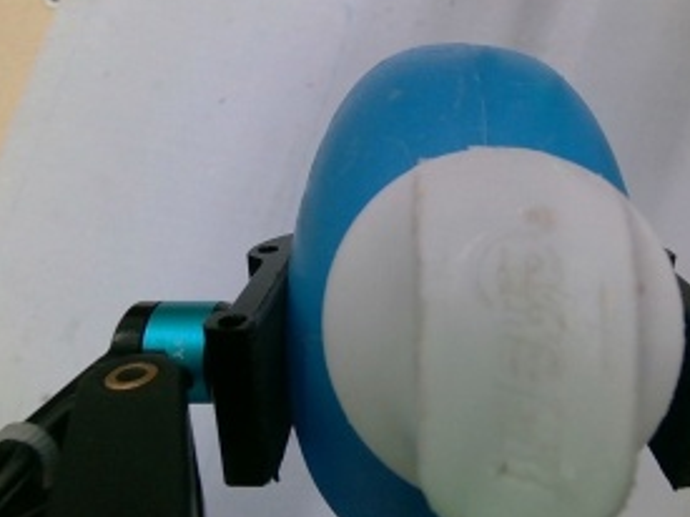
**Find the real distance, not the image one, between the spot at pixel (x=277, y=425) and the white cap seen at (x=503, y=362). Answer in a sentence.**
I'd say 4.7 cm.

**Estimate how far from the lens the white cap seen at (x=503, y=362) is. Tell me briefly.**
Approximately 5.4 cm.

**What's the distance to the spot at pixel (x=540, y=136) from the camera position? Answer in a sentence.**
I'd say 7.9 cm.

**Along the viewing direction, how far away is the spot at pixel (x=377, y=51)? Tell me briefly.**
Estimated at 36.7 cm.

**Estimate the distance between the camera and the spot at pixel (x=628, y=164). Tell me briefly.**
33.6 cm.

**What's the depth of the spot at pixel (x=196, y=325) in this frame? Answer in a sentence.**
The spot at pixel (x=196, y=325) sits about 8.8 cm away.

